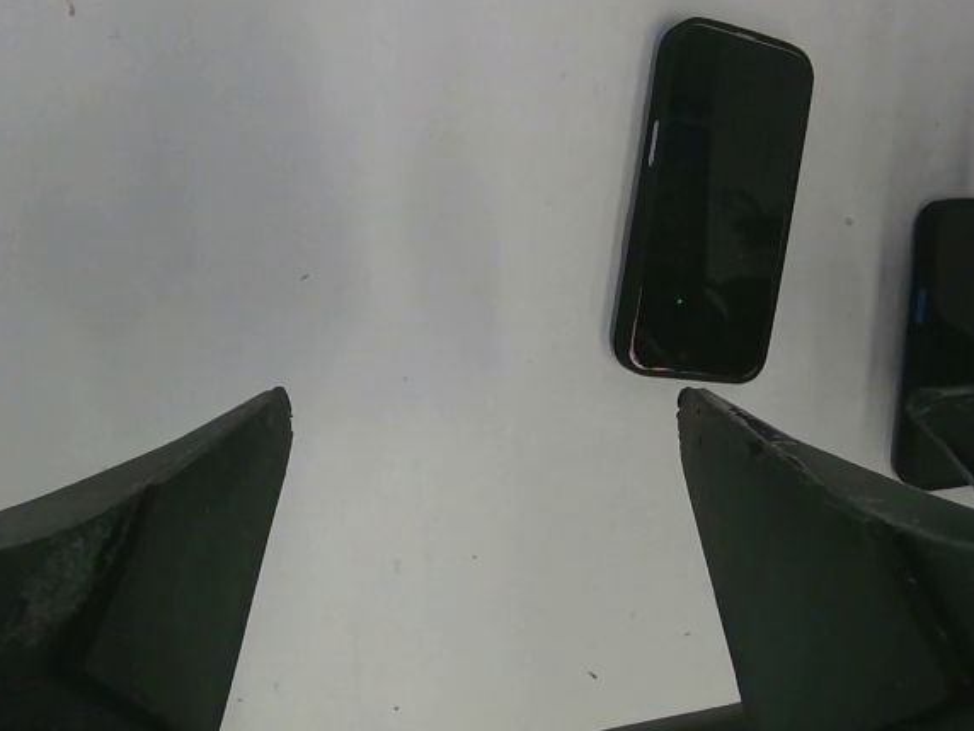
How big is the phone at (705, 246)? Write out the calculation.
Physical span ~ 15.2 cm
Edges: (684, 377), (741, 29)
Apparent span = sqrt((741 - 684)**2 + (377 - 29)**2) = 353 px
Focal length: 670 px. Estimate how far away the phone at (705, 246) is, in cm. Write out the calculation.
Depth = focal length * physical span / apparent span = 670 * 15.2 / 353 = 28.8 cm
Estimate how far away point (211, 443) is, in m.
0.11
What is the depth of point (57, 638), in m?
0.07
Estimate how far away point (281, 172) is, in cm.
24.3
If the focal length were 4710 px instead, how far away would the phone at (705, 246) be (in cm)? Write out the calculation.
Depth = focal length * physical span / apparent span = 4710 * 15.2 / 353 = 202.8 cm
